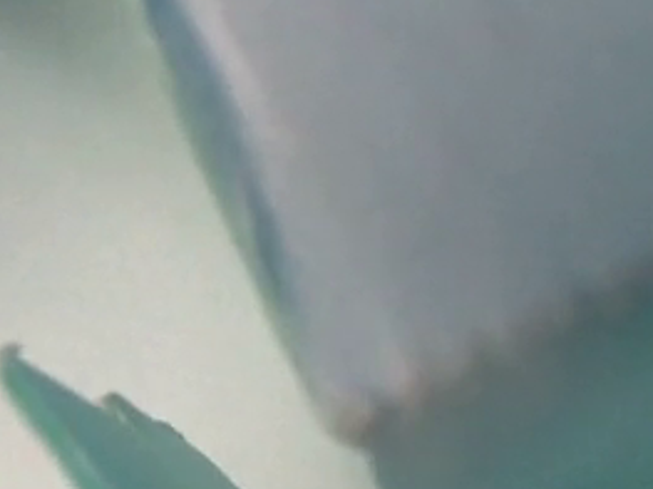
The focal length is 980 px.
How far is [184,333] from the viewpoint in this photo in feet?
0.525

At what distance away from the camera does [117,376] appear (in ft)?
0.527

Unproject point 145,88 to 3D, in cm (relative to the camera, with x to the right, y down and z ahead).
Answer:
(-3.1, -2.7, 18.2)

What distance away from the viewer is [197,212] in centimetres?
16.8

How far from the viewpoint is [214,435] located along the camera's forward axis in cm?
15.2

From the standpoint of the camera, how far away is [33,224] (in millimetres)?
177

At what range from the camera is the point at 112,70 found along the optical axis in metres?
0.185

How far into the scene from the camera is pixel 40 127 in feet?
0.605

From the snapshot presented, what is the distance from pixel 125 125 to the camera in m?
0.180

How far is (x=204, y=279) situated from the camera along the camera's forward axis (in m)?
0.162
